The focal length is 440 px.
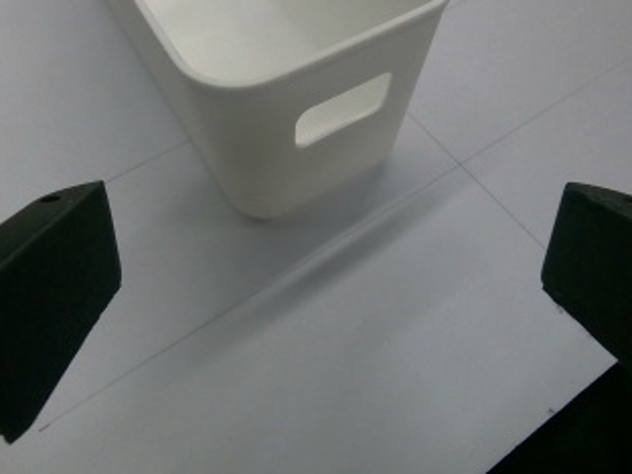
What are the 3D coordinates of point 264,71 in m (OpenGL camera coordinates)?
(-0.030, 0.094, -0.249)

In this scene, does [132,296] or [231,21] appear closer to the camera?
[132,296]

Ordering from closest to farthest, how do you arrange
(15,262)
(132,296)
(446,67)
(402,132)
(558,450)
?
(15,262)
(558,450)
(132,296)
(402,132)
(446,67)

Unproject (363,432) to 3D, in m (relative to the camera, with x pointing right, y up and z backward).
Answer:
(0.018, -0.074, -0.166)

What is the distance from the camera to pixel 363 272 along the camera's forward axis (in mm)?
196

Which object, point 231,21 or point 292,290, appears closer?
point 292,290

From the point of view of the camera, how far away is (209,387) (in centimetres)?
17.2

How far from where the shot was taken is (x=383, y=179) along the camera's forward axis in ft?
0.716

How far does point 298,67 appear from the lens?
0.125 m

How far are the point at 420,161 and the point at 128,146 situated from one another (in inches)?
5.95

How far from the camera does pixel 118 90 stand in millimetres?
244

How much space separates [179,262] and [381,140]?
106 millimetres

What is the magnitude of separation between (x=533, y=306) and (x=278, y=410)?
0.115 metres

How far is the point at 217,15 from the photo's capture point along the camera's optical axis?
27.0 centimetres

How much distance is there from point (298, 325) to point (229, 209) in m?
0.065

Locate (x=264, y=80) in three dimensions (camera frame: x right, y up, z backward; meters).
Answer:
(-0.015, 0.044, -0.122)

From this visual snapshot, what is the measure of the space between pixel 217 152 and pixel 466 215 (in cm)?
11.9

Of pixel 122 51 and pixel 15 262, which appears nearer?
pixel 15 262

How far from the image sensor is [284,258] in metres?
0.198

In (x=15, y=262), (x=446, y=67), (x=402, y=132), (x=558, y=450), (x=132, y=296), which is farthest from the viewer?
(x=446, y=67)

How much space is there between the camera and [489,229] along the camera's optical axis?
8.11 inches

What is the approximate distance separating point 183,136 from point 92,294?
0.166 m

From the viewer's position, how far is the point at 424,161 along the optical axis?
0.733ft
